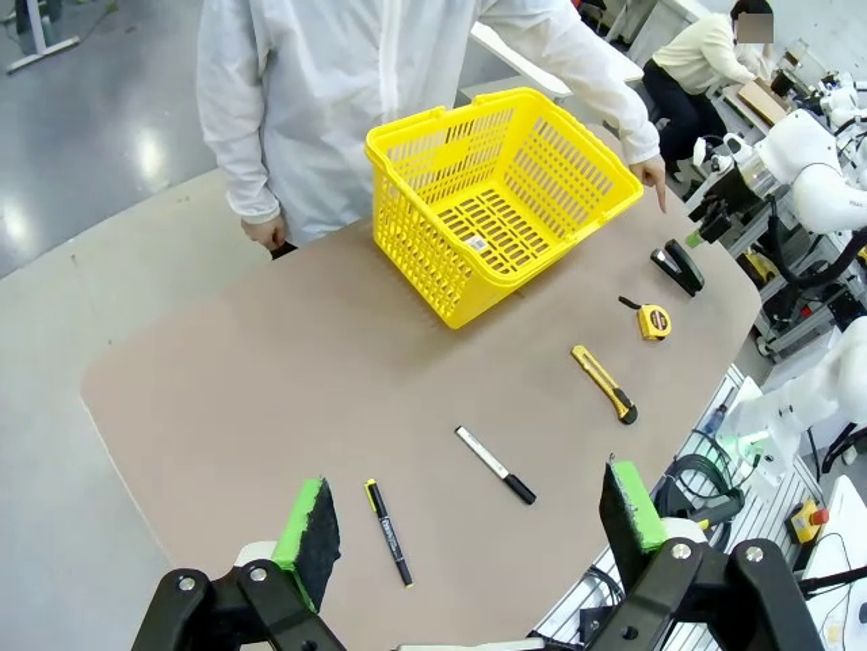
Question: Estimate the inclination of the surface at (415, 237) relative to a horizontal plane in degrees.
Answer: Approximately 82 degrees.

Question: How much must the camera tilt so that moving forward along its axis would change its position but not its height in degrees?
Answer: Approximately 57 degrees.

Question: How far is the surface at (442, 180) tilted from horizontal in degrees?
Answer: Approximately 82 degrees.

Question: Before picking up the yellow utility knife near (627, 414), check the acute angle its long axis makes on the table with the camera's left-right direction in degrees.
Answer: Approximately 54 degrees.

